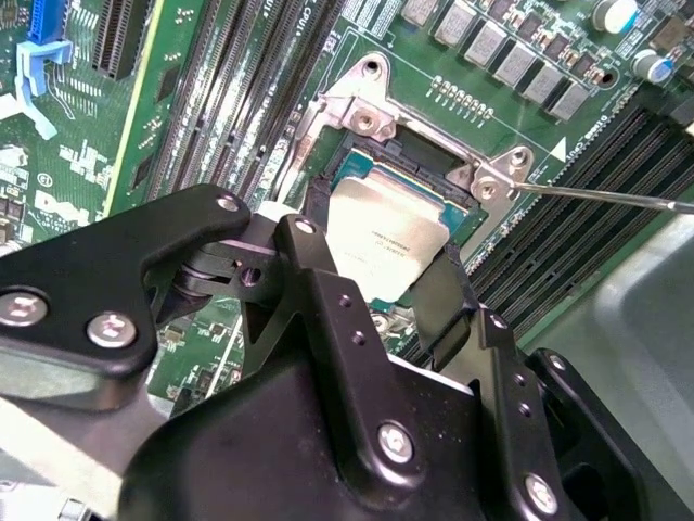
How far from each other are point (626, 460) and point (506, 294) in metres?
0.086

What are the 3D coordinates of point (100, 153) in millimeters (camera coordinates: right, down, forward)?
(-83, -35, 144)

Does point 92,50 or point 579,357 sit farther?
point 579,357

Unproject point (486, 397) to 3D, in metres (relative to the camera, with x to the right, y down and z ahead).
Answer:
(0.030, 0.029, 0.090)

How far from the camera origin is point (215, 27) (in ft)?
0.389

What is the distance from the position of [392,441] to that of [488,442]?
0.027m

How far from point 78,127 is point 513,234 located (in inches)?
6.03

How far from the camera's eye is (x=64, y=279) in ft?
0.216

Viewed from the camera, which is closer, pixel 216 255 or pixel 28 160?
pixel 216 255

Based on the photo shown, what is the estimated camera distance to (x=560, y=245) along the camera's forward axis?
0.157m

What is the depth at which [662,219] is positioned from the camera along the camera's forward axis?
0.152 m

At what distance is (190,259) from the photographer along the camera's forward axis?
0.098m

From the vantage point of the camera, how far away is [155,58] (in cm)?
9.9

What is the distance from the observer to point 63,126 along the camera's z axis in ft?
0.454

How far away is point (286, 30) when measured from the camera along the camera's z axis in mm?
119

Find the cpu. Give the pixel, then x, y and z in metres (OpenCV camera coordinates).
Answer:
[389,230], at (0.015, -0.009, 0.144)

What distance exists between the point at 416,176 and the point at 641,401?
0.342 ft

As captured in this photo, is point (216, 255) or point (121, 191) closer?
point (216, 255)

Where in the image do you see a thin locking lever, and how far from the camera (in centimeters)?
(607, 195), 10.7 centimeters
